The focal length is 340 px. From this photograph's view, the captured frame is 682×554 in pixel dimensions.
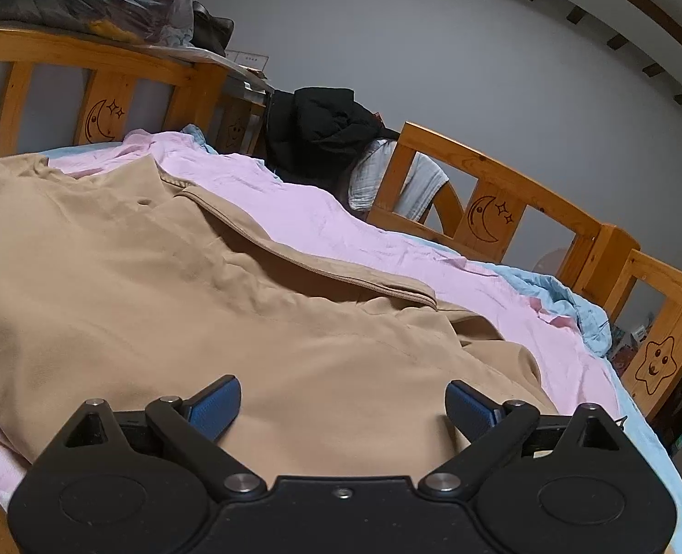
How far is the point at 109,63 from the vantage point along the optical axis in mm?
449

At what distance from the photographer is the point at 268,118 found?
105.0cm

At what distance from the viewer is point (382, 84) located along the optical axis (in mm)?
2103

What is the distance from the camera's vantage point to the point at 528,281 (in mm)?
681

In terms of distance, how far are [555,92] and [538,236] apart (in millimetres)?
1075

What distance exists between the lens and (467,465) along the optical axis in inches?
2.29

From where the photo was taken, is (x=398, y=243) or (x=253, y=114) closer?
(x=398, y=243)

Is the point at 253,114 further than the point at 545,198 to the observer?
Yes

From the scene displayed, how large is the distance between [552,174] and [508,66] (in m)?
0.832

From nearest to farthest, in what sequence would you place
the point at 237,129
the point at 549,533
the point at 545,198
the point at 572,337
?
the point at 549,533, the point at 572,337, the point at 545,198, the point at 237,129

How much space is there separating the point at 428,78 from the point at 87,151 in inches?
86.45

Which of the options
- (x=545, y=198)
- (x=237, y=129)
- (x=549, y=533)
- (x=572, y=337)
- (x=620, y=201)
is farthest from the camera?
(x=620, y=201)

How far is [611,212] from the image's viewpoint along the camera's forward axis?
6.167 feet

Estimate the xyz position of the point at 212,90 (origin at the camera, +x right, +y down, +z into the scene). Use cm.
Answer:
(-33.2, -49.0, 74.9)

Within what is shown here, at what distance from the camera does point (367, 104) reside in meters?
2.166

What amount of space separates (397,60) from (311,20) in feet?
2.481

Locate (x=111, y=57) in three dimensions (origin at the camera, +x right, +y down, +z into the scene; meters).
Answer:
(-0.443, -0.437, 0.443)

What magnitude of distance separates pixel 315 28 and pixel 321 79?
0.463m

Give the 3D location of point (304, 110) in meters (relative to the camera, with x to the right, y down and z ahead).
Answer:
(-0.113, -0.518, 0.967)

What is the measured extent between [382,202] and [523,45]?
218.6cm

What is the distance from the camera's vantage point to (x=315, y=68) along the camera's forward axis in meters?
2.173

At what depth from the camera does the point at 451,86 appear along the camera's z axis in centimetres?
199.1

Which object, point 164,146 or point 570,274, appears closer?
point 164,146
